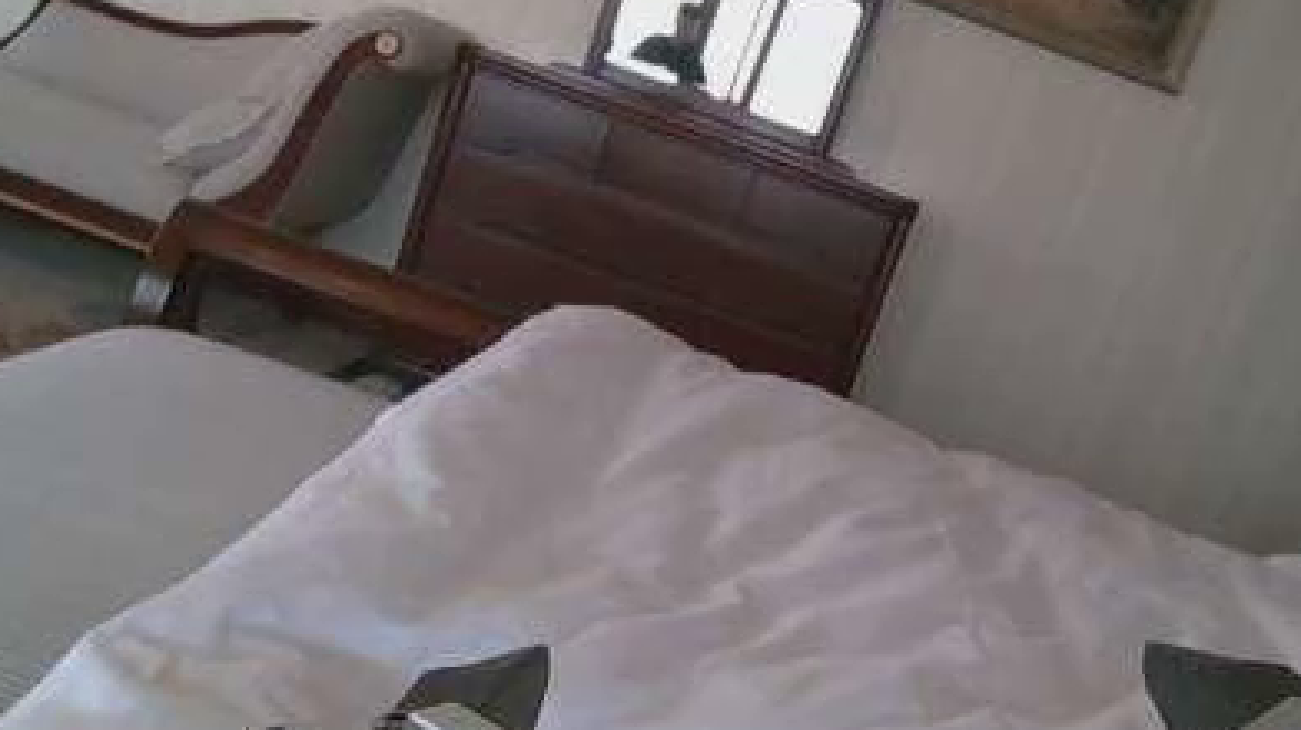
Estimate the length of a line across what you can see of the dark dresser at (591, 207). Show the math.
Real size ~ 113.0 cm
Edge pixels: (429, 163), (884, 288)
Apparent size = sqrt((884 - 429)**2 + (288 - 163)**2) = 472 px
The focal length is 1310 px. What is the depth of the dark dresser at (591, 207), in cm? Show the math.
Depth = focal length * real size / apparent size = 1310 * 113.0 / 472 = 313.6 cm
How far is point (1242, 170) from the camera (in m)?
3.640
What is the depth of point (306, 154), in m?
2.886
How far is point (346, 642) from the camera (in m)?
0.652
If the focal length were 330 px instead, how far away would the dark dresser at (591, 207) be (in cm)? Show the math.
Depth = focal length * real size / apparent size = 330 * 113.0 / 472 = 79.0 cm
